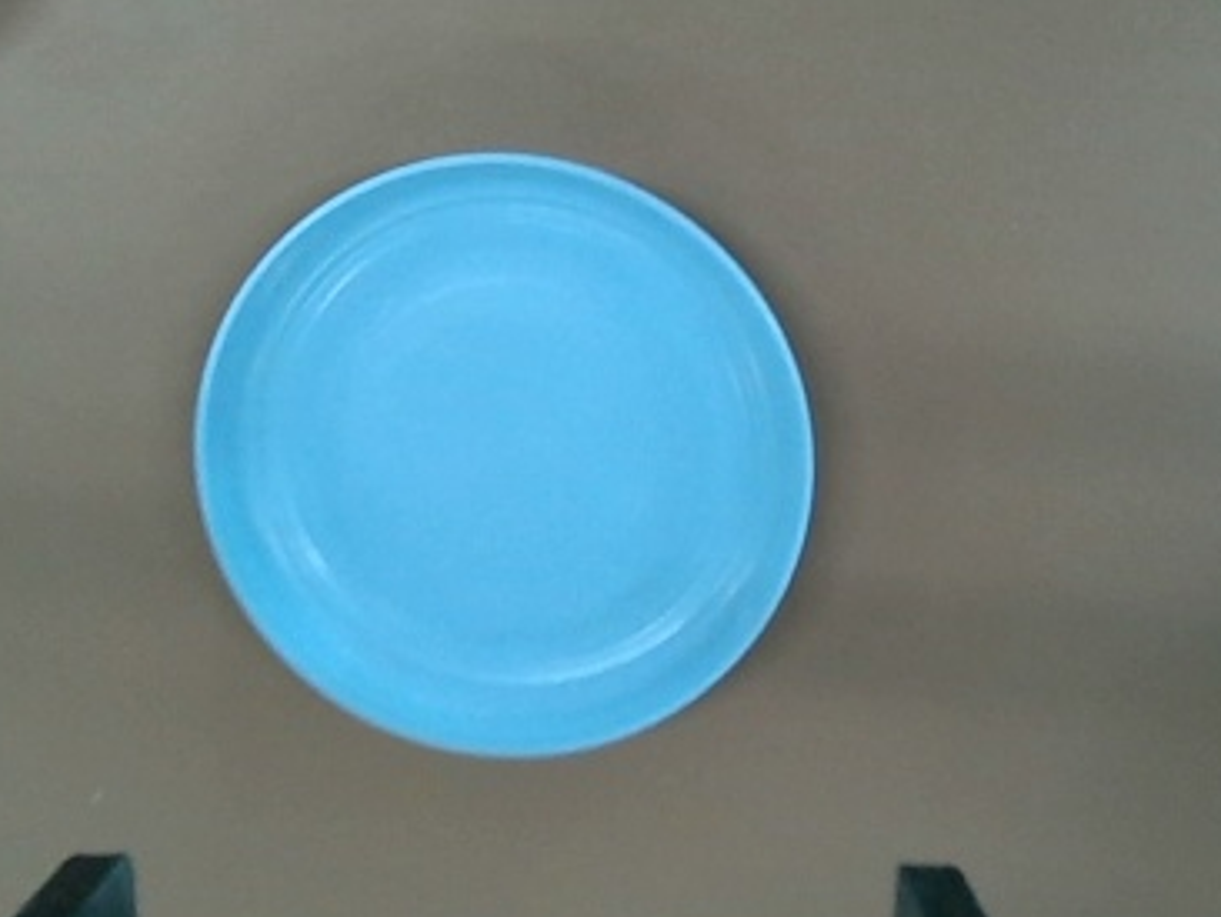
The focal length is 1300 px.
The true width of the blue plate at (505, 418) is 20.1 cm.
In this image, the depth of the blue plate at (505, 418) is roughly 43.2 cm.
